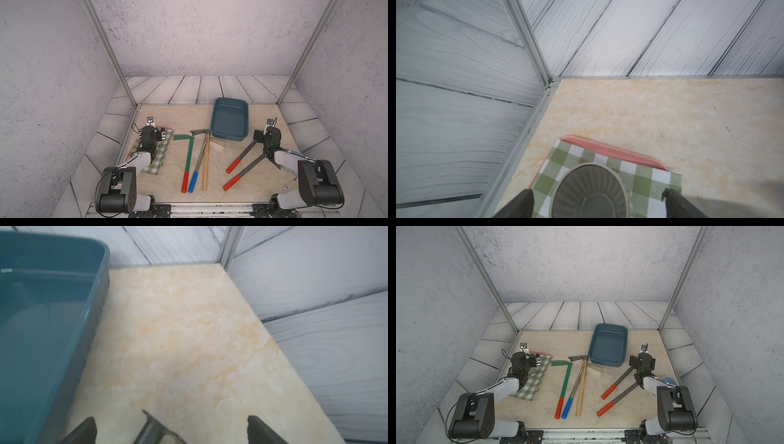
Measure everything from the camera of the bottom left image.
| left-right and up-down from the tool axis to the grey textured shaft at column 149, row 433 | 23 millimetres to the left / 54 millimetres down. |
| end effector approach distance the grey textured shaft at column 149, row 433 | 25 millimetres. |
